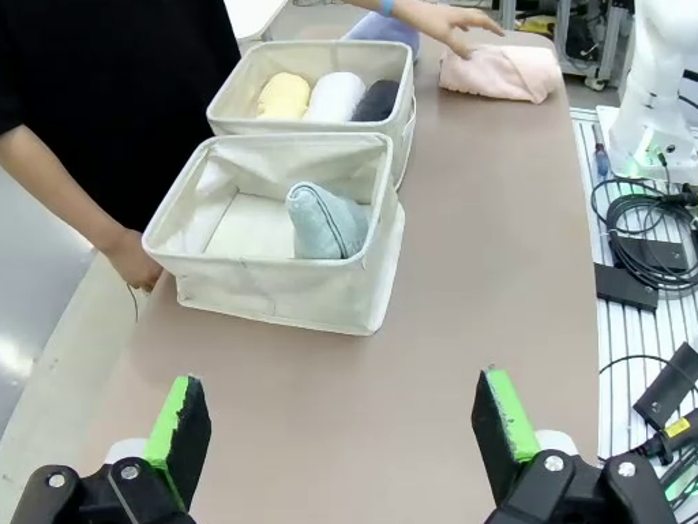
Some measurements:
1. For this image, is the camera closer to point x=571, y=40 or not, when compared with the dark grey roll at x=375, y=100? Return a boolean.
false
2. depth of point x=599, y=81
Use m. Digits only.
2.30
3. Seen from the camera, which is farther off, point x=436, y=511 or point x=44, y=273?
point x=44, y=273
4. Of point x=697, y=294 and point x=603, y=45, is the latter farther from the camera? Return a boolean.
true
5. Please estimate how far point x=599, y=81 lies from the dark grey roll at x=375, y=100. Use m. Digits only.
2.15
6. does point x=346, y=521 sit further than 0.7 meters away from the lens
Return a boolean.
false
